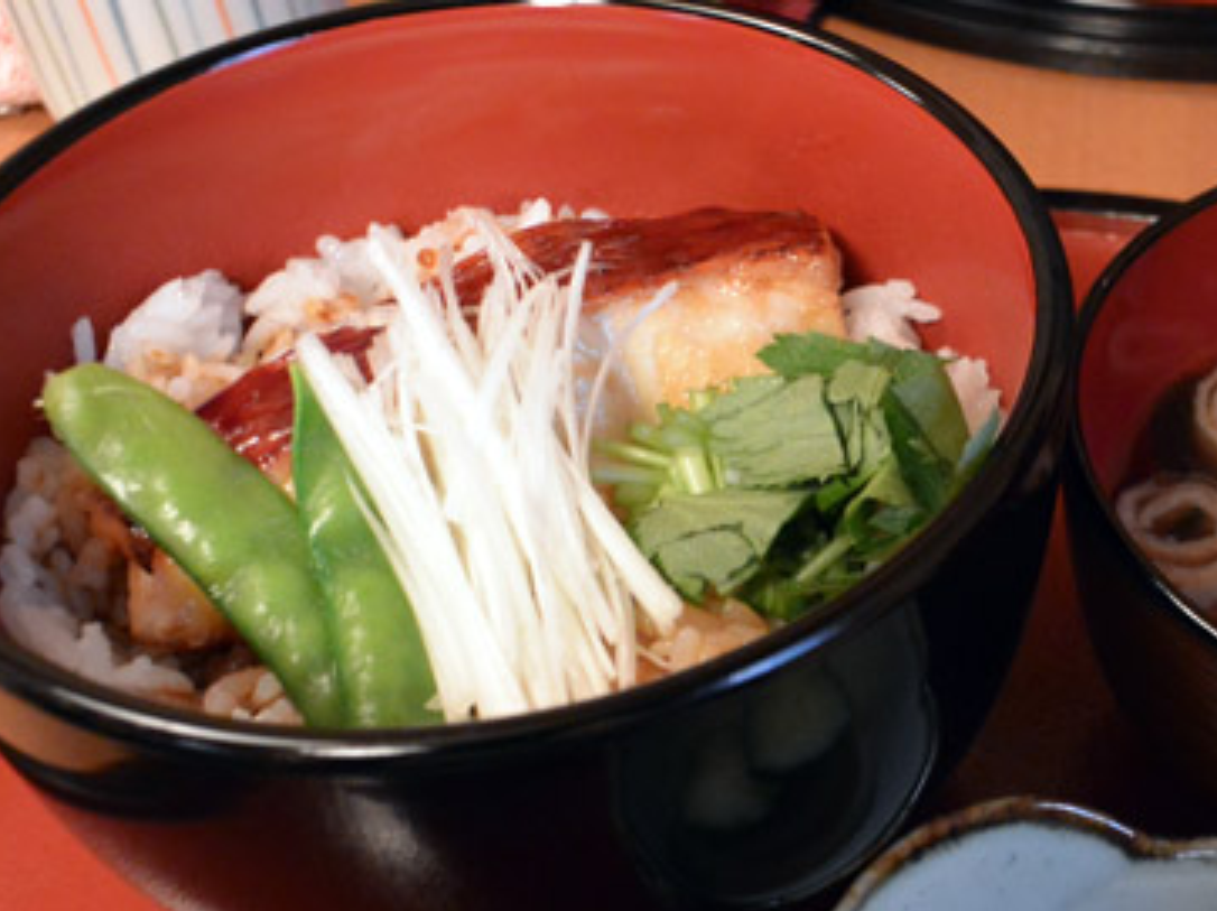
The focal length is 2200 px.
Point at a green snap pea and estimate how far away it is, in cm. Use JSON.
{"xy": [358, 579], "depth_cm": 24.1}
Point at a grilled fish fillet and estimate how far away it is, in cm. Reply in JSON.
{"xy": [623, 290], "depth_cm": 27.4}
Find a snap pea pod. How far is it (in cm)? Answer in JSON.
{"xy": [206, 519], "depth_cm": 24.3}
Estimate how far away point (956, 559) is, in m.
0.22
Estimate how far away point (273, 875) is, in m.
0.21
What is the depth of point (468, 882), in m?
0.21
